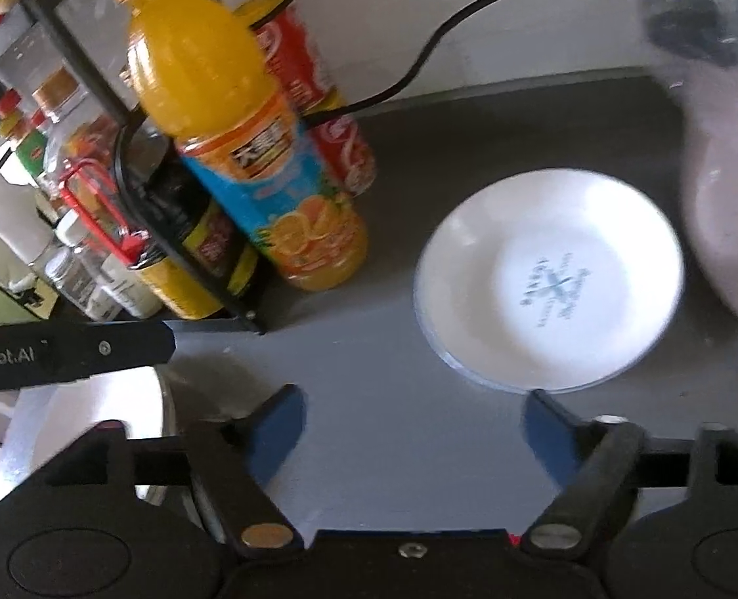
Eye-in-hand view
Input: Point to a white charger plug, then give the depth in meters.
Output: I'd need a view that shows the white charger plug, and this one doesn't.
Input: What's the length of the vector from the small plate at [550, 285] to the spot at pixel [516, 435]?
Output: 0.108 m
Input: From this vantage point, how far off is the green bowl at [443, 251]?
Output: No green bowl in view, so I can't say.
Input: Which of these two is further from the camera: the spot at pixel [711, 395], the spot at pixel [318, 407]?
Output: the spot at pixel [318, 407]
